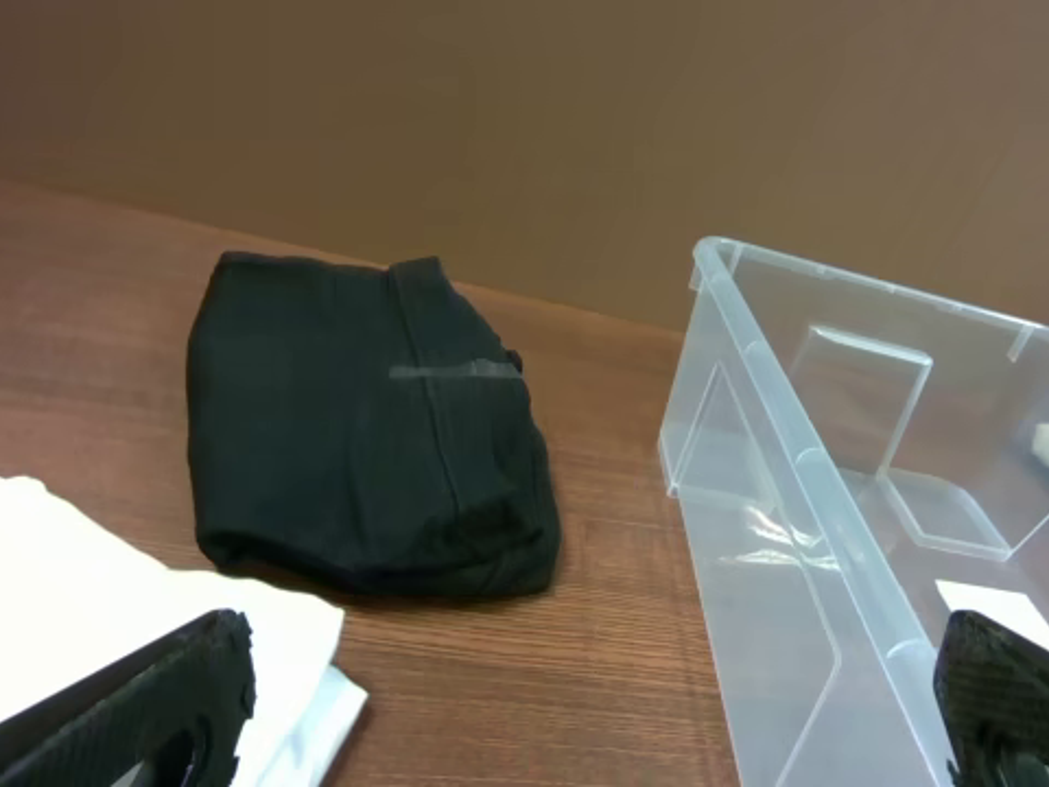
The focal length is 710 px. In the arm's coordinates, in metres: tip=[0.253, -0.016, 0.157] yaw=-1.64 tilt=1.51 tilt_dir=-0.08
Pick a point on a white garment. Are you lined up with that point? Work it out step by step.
White garment: pixel (38, 600)
Spot straight below the gripper: below the image
Offset right in the image ≈ -0.148 m
Offset up in the image ≈ 0.097 m
Image right, in the arm's axes = (cos(yaw), sin(yaw)) = (cos(-1.64), sin(-1.64)) = (-0.069, -0.998)
Image up, in the arm's axes = (-sin(yaw), cos(yaw)) = (0.998, -0.069)
Move = offset right * image right + offset up * image up = -0.148 * (-0.069, -0.998) + 0.097 * (0.998, -0.069) = (0.107, 0.141) m
Goal = tip + move = (0.253, -0.016) + (0.107, 0.141) = (0.360, 0.125) m
Length of the move = sqrt(0.107^2 + 0.141^2) = 0.177 m
Lined up (within 0.02 m)? 0.177 >= 0.02, so no
